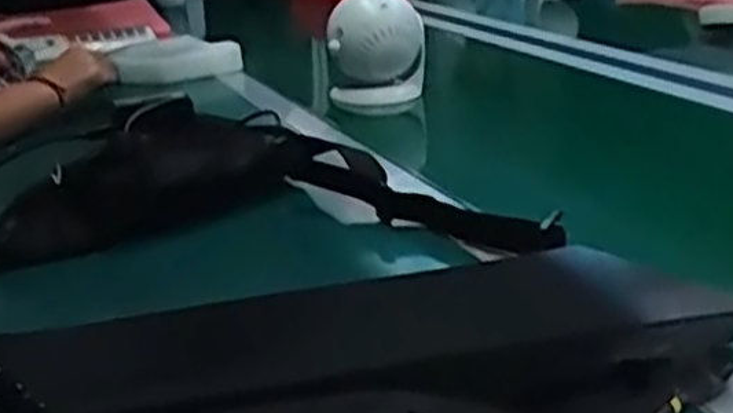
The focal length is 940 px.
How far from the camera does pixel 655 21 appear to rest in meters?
1.876

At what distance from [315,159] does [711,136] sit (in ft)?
4.802

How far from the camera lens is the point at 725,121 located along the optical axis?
2024 millimetres

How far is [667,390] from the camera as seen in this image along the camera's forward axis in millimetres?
450

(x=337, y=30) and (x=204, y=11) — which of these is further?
(x=204, y=11)

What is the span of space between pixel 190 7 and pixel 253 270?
58.60 inches

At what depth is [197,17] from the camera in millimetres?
2173

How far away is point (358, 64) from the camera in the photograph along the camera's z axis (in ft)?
3.700

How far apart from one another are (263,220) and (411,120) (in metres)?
0.420

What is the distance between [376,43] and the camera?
1.082 metres

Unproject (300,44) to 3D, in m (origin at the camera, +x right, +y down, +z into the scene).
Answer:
(-0.157, -0.386, 2.244)

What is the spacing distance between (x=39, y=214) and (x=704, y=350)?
1.688 feet

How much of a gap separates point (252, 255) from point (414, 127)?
443mm

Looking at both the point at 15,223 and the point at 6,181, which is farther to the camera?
the point at 6,181

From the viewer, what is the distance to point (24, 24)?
4.394 ft

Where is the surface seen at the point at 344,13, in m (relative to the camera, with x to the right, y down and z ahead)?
(-0.026, -0.228, 1.106)

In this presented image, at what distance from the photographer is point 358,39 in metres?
1.099

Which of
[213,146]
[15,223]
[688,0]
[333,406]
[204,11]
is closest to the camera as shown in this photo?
[333,406]

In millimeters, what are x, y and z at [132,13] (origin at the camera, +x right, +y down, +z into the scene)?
(-456, -377, 1847)

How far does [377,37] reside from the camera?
108.1 cm

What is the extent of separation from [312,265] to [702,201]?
1.616 m

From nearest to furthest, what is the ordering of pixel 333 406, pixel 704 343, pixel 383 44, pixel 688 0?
pixel 333 406 → pixel 704 343 → pixel 383 44 → pixel 688 0

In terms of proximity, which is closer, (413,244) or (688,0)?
(413,244)
